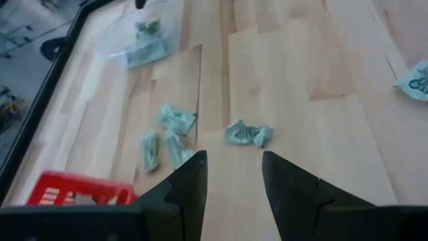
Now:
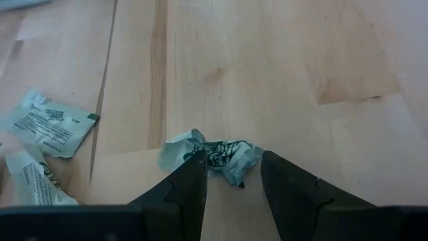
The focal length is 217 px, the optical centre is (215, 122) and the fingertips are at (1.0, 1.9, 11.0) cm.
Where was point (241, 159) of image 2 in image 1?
[262, 134]
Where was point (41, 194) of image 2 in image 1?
[177, 148]
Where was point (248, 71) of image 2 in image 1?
[272, 86]
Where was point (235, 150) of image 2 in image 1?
[259, 130]
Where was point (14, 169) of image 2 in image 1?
[163, 138]
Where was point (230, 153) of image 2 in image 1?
[257, 131]
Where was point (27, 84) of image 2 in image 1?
[162, 101]
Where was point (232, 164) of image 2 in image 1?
[258, 136]
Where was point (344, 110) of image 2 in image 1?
[324, 103]
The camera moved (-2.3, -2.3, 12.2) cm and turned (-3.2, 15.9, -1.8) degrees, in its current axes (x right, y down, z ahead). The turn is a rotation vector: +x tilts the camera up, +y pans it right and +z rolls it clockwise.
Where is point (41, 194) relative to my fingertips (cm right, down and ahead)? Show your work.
Match in image 1: (177, 148)
Lens distortion: small
With the camera's turn undone = (177, 148) rotated by (3.2, -15.9, 1.8) degrees = (110, 135)
Parallax in x = 110 - 41 = 69 px
Pixels from centre = 110 - 215 = -105 px
Depth = (focal length · move right - pixels from centre · move ahead) / parallax = (217 · (-2.3) - (-105) · 12.2) / 69 = (-499.1 - (-1281)) / 69 = 781.9 / 69 = 11.3 cm
Right of the camera = (x - centre x) · depth / focal length = (41 - 215) · 11.3 / 217 = -9.1 cm
Down from the camera = (y - centre y) · depth / focal length = (194 - 122) · 11.3 / 217 = 3.7 cm
From the fingertips = (right, down, depth) - fingertips = (-9.1, 3.7, 11.3) - (1.0, 1.9, 11.0) = (-10.1, 1.8, 0.3) cm
If I closed now, would that point be between the fingertips? no
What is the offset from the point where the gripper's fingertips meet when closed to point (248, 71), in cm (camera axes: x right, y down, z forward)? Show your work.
Match in image 1: (272, 86)
Lens distortion: small
With the camera's turn undone = (272, 86) rotated by (3.2, -15.9, 1.8) degrees = (212, 76)
Parallax in x = 212 - 248 = -36 px
Pixels from centre = 212 - 215 = -3 px
Depth = (focal length · move right - pixels from centre · move ahead) / parallax = (217 · (-2.3) - (-3) · 12.2) / (-36) = (-499.1 - (-36.6)) / (-36) = -462.5 / (-36) = 12.8 cm
Right of the camera = (x - centre x) · depth / focal length = (248 - 215) · 12.8 / 217 = 1.9 cm
Down from the camera = (y - centre y) · depth / focal length = (71 - 122) · 12.8 / 217 = -3.0 cm
From the fingertips = (right, down, depth) - fingertips = (1.9, -3.0, 12.8) - (1.0, 1.9, 11.0) = (0.9, -4.9, 1.8) cm
If I closed now, would that point be between the fingertips? no
